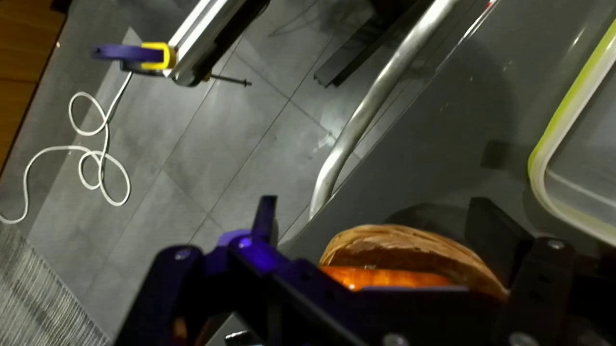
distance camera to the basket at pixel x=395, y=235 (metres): 0.28
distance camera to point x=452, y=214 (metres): 0.32
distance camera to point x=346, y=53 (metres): 1.16
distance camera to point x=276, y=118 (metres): 1.33
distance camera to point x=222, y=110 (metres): 1.41
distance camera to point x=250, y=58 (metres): 1.34
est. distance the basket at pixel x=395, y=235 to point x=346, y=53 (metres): 0.99
